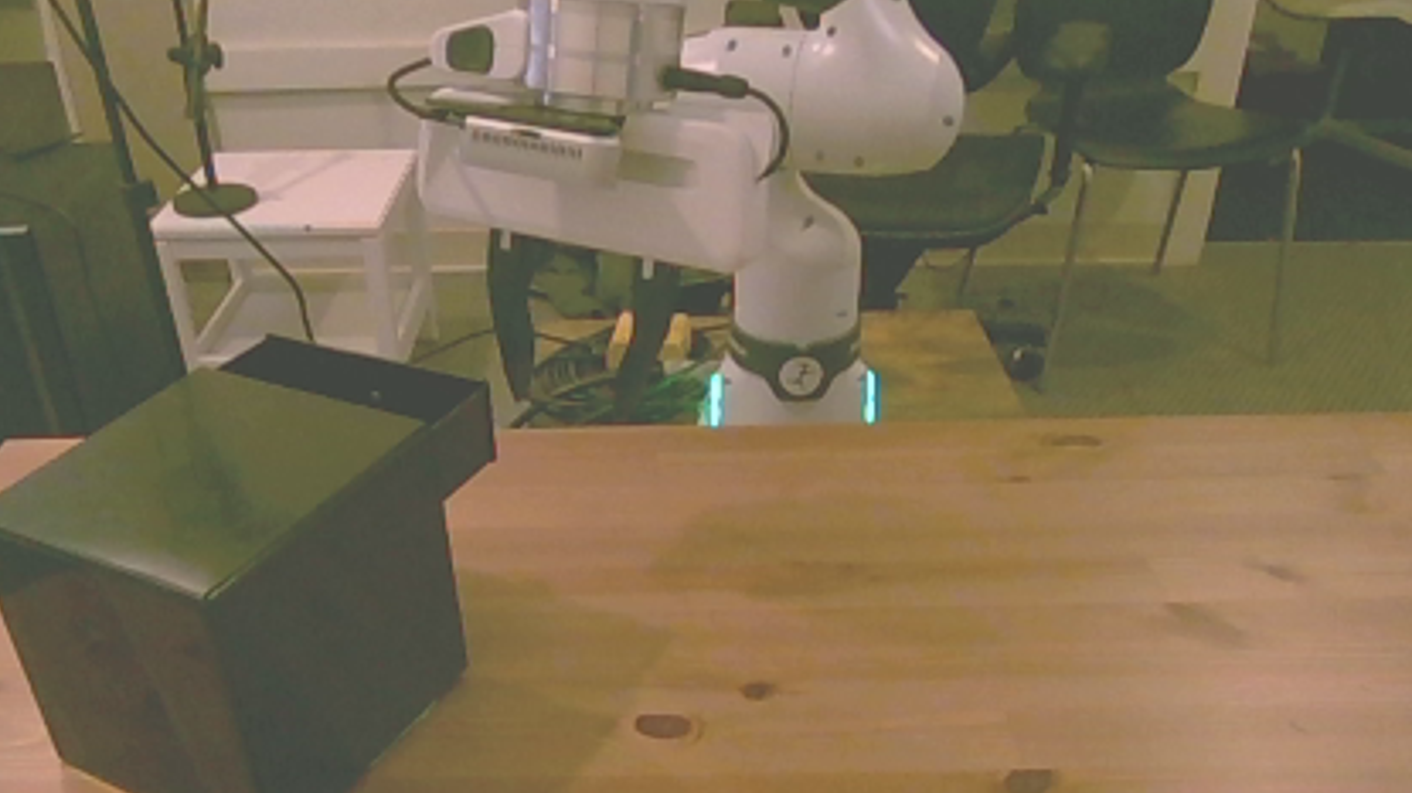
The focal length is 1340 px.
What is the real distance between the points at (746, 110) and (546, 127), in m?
0.10
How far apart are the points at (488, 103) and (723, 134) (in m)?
0.13
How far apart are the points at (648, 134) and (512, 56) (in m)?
0.08
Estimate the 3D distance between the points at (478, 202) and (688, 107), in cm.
13.2
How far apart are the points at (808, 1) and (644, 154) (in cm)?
12.8
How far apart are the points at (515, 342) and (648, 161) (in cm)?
13.6
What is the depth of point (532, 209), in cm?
72.1
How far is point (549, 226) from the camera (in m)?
0.72
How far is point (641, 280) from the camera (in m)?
0.71
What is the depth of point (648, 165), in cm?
68.4
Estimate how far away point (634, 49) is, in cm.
65.3
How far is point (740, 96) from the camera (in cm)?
65.9
